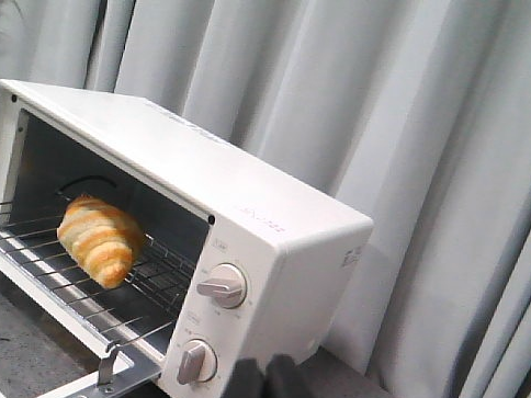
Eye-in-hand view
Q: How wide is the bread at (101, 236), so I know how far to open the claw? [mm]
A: 85 mm.
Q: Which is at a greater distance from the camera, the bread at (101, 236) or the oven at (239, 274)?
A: The bread.
